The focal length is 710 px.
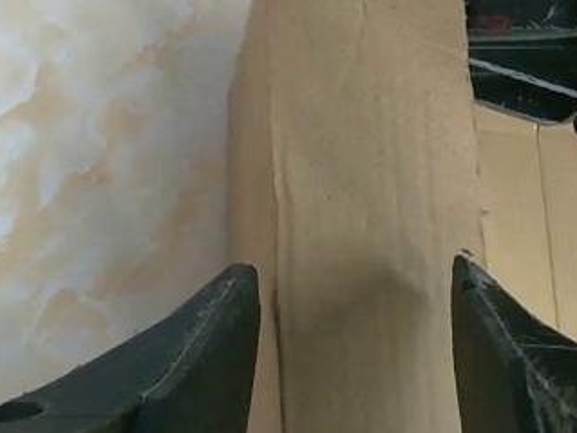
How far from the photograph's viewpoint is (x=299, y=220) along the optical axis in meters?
0.153

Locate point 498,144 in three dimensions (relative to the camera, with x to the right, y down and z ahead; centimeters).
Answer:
(7.2, -2.5, 23.8)

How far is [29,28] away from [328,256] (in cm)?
13.3

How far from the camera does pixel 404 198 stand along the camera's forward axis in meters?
0.159

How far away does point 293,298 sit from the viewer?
0.150 metres

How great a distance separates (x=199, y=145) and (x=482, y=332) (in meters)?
0.153

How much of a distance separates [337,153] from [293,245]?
2.3 cm

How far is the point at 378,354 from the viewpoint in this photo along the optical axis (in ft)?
0.496

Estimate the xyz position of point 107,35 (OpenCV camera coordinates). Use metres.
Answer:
(-0.059, -0.059, 0.234)

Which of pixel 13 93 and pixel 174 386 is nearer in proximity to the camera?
pixel 174 386

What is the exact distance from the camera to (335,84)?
16.1 centimetres

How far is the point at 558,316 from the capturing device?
240 mm

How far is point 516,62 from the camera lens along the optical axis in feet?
0.628

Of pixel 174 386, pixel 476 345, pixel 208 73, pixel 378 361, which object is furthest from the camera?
pixel 208 73

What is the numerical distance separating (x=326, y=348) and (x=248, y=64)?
82mm

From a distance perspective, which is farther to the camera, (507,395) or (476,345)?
(476,345)

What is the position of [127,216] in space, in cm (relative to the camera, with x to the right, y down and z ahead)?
(-5.1, 0.0, 23.1)

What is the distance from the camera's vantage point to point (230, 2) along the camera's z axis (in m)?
0.253

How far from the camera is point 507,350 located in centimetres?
9.4

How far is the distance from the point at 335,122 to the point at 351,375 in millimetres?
56

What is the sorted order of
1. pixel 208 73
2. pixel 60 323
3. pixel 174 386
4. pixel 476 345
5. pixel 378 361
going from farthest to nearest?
1. pixel 208 73
2. pixel 60 323
3. pixel 378 361
4. pixel 476 345
5. pixel 174 386

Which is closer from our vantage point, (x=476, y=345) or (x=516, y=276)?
(x=476, y=345)
